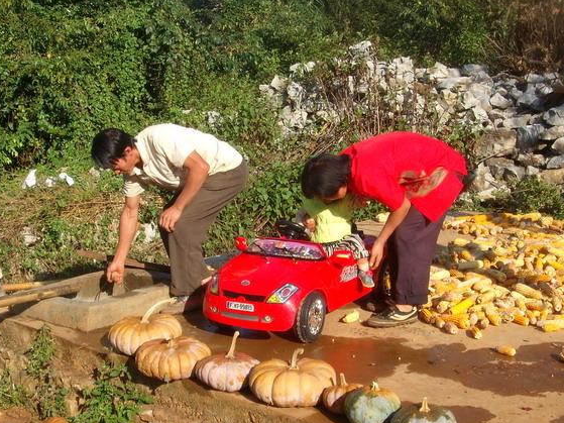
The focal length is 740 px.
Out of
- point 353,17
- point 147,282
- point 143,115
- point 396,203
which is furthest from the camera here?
point 353,17

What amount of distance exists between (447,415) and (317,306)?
167 centimetres

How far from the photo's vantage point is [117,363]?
5275 mm

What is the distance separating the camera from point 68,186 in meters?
10.2

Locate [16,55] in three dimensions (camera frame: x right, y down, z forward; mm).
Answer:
(-4290, -2526, 12009)

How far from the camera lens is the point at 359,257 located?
18.7ft

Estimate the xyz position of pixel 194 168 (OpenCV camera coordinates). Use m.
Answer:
(-0.67, -0.33, 5.68)

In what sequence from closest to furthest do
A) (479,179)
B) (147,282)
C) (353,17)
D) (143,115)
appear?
(147,282) < (479,179) < (143,115) < (353,17)

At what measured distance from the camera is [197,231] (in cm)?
605

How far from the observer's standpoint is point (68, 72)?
12.1m

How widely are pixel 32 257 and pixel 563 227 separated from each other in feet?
20.2

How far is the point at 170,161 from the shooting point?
18.9 ft

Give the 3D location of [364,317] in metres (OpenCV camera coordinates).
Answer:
(0.66, 0.85, 5.92)

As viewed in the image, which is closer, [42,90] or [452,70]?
[42,90]

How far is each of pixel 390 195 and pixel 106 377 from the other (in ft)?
7.84

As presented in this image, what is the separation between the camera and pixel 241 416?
14.6 feet

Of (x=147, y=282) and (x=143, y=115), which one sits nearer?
(x=147, y=282)

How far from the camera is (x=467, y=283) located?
248 inches

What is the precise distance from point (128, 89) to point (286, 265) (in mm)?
9177

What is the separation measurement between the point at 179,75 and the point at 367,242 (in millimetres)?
9289

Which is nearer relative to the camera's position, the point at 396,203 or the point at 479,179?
the point at 396,203

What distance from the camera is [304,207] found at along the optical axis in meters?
6.05

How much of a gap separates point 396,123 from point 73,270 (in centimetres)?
552
